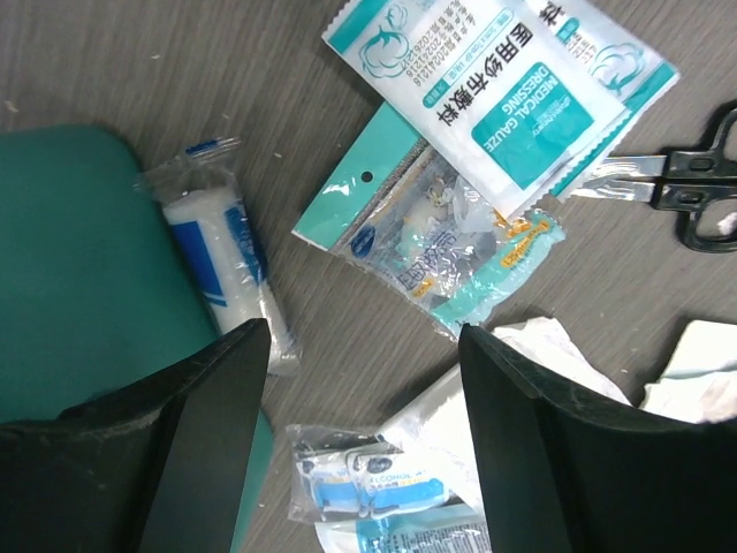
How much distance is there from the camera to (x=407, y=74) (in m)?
0.164

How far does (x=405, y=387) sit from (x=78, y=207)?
17.4 centimetres

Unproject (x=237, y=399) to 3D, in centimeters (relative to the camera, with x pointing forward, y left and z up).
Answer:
(11.4, 3.3, -3.1)

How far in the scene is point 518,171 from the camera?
0.573ft

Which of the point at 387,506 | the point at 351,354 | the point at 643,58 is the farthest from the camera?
the point at 387,506

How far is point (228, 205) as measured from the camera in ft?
0.605

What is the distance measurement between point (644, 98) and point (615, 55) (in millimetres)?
19

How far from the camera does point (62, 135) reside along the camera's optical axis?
0.177m

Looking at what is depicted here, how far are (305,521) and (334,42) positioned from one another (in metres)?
0.275

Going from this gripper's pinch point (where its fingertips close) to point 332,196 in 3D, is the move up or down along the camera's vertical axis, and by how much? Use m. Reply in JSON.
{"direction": "up", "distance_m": 0.052}

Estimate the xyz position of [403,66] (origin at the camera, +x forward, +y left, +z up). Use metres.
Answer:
(0.164, -0.013, 0.077)

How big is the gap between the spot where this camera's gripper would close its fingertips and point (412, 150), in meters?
0.078

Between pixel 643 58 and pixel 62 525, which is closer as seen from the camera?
pixel 62 525

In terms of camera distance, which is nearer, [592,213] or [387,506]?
[592,213]

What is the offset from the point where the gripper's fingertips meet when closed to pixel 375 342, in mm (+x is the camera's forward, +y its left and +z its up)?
(87, -6, -17)

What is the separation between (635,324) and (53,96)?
0.944 ft

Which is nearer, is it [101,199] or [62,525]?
[62,525]

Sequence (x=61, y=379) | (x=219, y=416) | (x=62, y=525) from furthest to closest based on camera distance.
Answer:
1. (x=61, y=379)
2. (x=219, y=416)
3. (x=62, y=525)

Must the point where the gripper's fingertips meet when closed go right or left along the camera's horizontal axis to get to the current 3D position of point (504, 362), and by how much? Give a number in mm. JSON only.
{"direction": "right", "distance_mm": 34}

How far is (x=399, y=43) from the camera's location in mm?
161

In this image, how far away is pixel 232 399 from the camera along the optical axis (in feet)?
0.360

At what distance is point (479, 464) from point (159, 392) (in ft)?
0.272

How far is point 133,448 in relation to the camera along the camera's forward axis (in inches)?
2.50

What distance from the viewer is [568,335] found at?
223 millimetres

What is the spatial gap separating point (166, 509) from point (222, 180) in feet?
0.472

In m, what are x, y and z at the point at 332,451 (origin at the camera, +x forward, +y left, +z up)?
(0.267, 0.022, -0.102)

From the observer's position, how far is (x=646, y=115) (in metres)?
0.177
